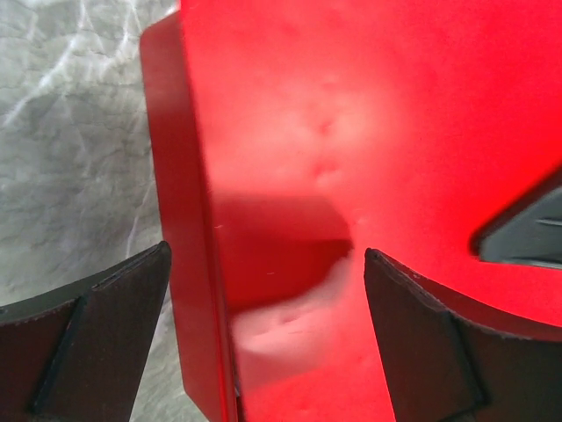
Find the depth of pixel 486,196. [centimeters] 17.0
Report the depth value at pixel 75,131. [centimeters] 17.0
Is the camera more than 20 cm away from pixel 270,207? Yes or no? No.
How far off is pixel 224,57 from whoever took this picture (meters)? 0.125
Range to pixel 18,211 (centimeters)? 16.1
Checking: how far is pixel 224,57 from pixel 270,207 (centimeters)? 5.9
